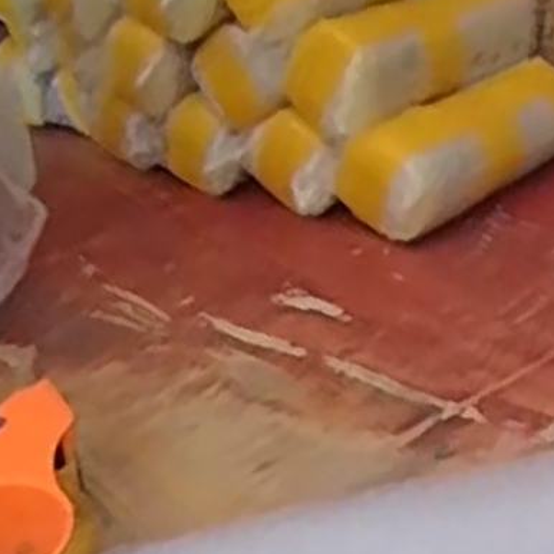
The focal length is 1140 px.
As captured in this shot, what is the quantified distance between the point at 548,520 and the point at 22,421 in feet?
0.917

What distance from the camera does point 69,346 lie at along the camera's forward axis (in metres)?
0.802

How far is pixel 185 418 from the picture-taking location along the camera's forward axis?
71.2 cm

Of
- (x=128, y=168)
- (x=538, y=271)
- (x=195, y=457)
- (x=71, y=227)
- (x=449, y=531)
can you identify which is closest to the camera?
(x=449, y=531)

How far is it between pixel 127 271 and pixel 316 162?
0.569 feet

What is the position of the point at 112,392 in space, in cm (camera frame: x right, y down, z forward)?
(-10.4, 7.2, 73.4)

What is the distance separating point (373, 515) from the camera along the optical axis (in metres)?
0.499

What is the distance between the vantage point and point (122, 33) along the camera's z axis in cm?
99.2

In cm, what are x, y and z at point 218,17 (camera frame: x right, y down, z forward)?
(-4.8, -21.4, 93.3)

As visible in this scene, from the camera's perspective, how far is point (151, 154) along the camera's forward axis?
1.055m

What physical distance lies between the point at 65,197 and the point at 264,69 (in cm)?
23.1

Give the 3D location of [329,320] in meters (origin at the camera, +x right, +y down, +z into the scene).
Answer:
(0.036, 0.030, 0.793)

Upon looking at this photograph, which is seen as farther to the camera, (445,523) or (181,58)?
(181,58)

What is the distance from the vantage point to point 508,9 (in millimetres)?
984

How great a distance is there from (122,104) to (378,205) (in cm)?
28.1

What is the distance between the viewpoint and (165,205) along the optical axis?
1006 millimetres

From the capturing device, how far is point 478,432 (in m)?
0.653

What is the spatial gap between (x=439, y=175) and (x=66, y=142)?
459 millimetres

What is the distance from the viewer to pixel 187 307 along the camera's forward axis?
0.835 m

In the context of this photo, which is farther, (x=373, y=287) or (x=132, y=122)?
(x=132, y=122)

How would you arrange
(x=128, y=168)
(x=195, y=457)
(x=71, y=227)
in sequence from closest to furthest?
(x=195, y=457), (x=71, y=227), (x=128, y=168)

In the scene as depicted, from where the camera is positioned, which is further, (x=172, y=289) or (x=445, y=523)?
(x=172, y=289)

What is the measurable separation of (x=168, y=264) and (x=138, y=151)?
0.183 meters
